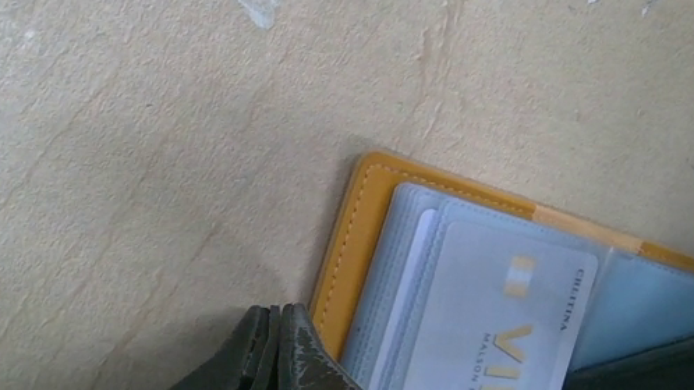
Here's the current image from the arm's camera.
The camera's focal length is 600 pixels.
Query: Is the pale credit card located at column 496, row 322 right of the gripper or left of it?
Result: Right.
